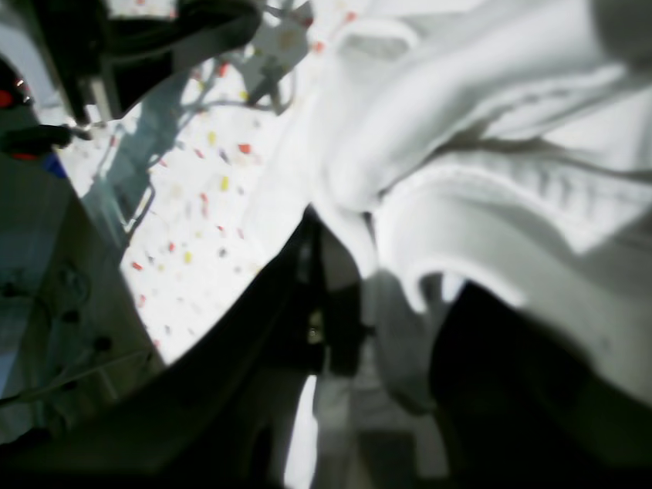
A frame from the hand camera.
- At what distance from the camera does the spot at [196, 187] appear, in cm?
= 37.7
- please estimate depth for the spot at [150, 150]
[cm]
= 42.2
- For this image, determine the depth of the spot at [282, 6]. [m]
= 0.323
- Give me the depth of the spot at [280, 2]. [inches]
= 12.8
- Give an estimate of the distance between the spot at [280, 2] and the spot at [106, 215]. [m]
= 0.290
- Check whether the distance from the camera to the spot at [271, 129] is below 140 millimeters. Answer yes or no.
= no
